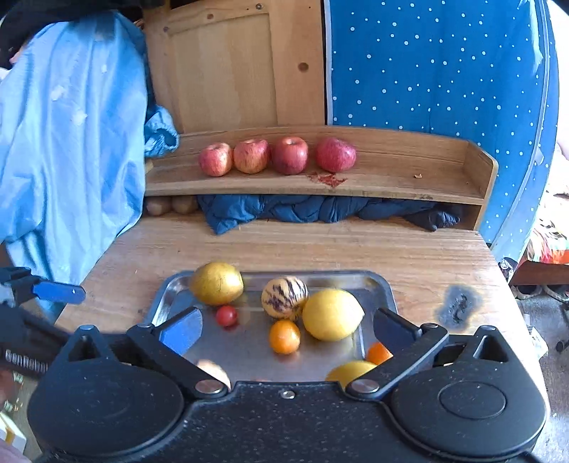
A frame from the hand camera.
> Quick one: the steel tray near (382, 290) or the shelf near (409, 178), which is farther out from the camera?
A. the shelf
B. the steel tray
A
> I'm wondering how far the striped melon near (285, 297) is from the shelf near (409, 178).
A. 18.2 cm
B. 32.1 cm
B
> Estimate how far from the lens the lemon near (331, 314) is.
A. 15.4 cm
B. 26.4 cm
B
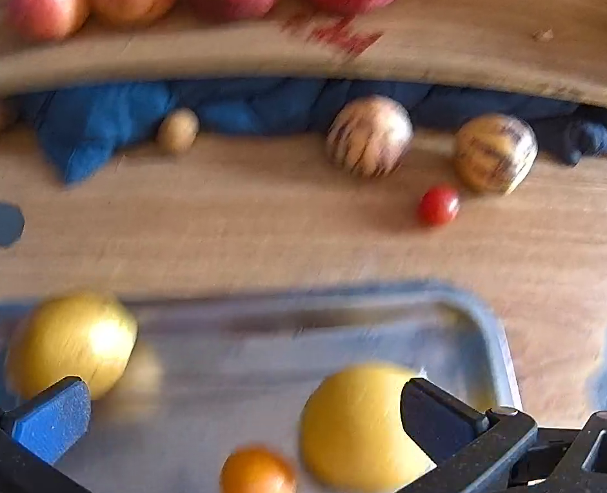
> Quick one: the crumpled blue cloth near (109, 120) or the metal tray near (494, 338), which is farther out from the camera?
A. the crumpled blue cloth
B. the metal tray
A
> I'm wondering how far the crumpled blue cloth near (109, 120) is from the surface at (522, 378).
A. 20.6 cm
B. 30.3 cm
B
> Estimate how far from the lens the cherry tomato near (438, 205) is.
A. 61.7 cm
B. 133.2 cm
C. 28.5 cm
C
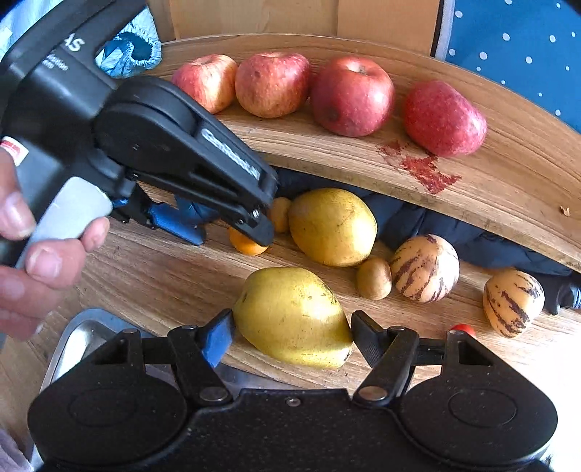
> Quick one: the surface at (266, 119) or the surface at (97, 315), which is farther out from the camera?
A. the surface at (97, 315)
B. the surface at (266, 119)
B
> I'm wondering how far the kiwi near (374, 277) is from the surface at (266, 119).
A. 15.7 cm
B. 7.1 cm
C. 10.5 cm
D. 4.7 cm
A
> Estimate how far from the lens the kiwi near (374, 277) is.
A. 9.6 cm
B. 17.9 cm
B
